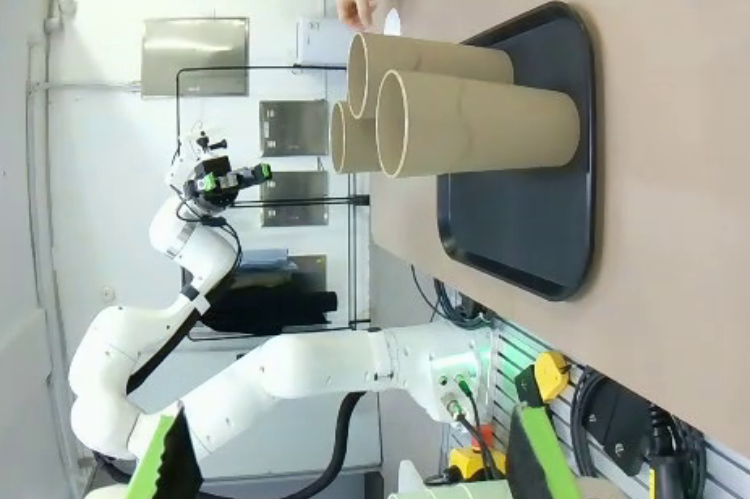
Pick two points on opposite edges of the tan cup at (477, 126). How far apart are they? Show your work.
Actual size ≈ 7.1 cm
Edge pixels: (477, 81), (477, 170)
Apparent size = 170 − 81 = 89 px
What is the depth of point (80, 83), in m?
3.925
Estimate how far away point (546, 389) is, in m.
0.769
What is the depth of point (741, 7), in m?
0.272
